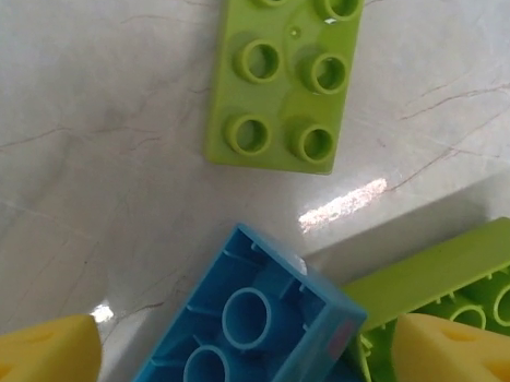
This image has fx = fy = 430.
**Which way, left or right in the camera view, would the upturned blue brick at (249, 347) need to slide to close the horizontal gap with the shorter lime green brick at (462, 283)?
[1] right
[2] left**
1

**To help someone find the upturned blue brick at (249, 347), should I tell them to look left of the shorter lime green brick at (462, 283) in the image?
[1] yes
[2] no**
1

